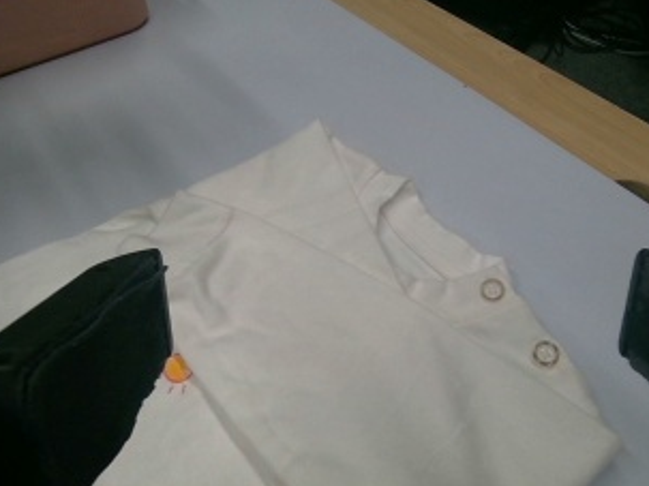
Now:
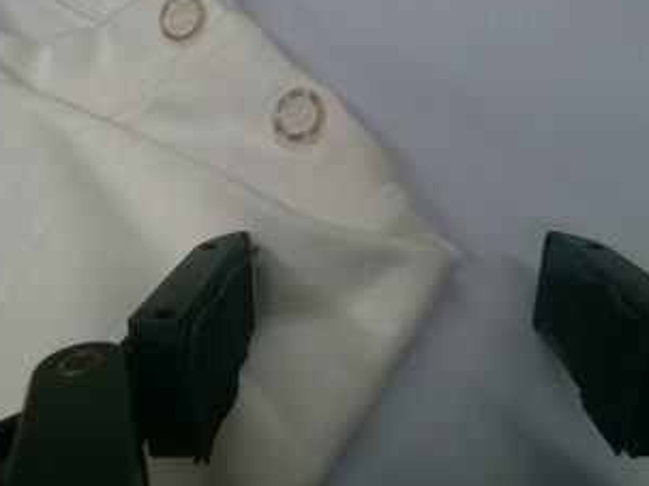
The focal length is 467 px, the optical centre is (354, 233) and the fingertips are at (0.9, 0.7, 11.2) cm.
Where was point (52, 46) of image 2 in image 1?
[423, 283]
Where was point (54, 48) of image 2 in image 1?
[425, 284]
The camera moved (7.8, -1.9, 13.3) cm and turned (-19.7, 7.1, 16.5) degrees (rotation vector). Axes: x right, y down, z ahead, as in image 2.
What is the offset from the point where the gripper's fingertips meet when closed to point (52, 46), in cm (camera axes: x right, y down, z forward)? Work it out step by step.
Match in image 1: (423, 283)
Lens distortion: small
Corrected for the turn = (423, 283) rotated by (19.7, -7.1, -16.5) degrees = (354, 109)
Shift in x = 354 − 52 = 302 px
Pixels from centre = 354 − 354 = 0 px
Depth = (focal length × move right − pixels from centre × move ahead) / shift = (467 × 7.8 − 0 × 13.3) / 302 = (3642.6 − 0) / 302 = 3642.6 / 302 = 12.1 cm
Right of the camera = (x − centre x) × depth / focal length = (52 − 354) × 12.1 / 467 = -7.8 cm
Down from the camera = (y − centre y) × depth / focal length = (46 − 233) × 12.1 / 467 = -4.8 cm
From the fingertips = (right, down, depth) − fingertips = (-7.8, -4.8, 12.1) − (0.9, 0.7, 11.2) = (-8.7, -5.5, 0.9) cm
Is that point where the fingertips would close? no
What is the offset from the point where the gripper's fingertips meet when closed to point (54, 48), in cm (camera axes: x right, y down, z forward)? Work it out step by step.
Match in image 1: (425, 284)
Lens distortion: small
Corrected for the turn = (425, 284) rotated by (19.7, -7.1, -16.5) degrees = (356, 109)
Shift in x = 356 − 54 = 302 px
Pixels from centre = 356 − 354 = 2 px
Depth = (focal length × move right − pixels from centre × move ahead) / shift = (467 × 7.8 − 2 × 13.3) / 302 = (3642.6 − 26.6) / 302 = 3616 / 302 = 12.0 cm
Right of the camera = (x − centre x) × depth / focal length = (54 − 354) × 12.0 / 467 = -7.7 cm
Down from the camera = (y − centre y) × depth / focal length = (48 − 233) × 12.0 / 467 = -4.8 cm
From the fingertips = (right, down, depth) − fingertips = (-7.7, -4.8, 12.0) − (0.9, 0.7, 11.2) = (-8.6, -5.5, 0.8) cm
Is that point where the fingertips would close? no
